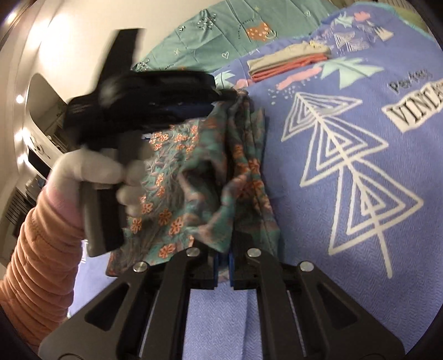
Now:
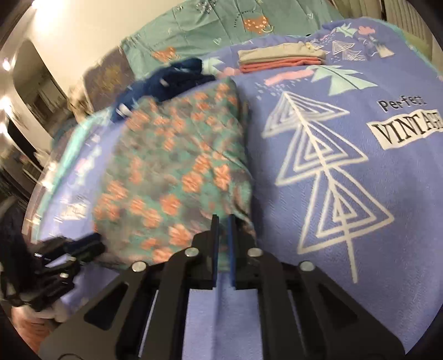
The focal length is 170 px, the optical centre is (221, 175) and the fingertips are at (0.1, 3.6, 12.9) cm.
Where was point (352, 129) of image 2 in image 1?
[367, 117]
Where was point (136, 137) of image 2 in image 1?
[158, 156]
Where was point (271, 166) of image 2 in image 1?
[294, 168]
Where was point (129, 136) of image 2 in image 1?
[153, 156]
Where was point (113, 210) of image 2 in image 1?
[138, 224]
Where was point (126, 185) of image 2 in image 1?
[150, 198]
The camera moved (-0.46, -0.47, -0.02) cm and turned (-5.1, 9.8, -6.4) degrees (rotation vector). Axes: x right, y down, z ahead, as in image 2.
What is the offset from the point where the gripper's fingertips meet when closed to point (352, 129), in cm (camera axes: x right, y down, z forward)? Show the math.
Match in image 1: (367, 117)
Lens distortion: too large to triangulate
Depth by eye ≈ 12.6 cm
Right of the camera ≈ 12.8 cm
Down from the camera ≈ -4.5 cm
Offset = (right, down, depth) − fingertips = (12.8, -4.5, 12.6) − (0.1, 3.6, 12.9) = (12.7, -8.1, -0.3) cm
Between the fingers? no
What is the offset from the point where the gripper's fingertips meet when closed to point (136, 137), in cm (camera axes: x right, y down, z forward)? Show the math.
Match in image 1: (158, 156)
Lens distortion: too large to triangulate
Depth by eye ≈ 24.3 cm
Right of the camera ≈ -13.7 cm
Down from the camera ≈ -6.1 cm
Offset = (right, down, depth) − fingertips = (-13.7, -6.1, 24.3) − (0.1, 3.6, 12.9) = (-13.8, -9.7, 11.4) cm
Between the fingers? no
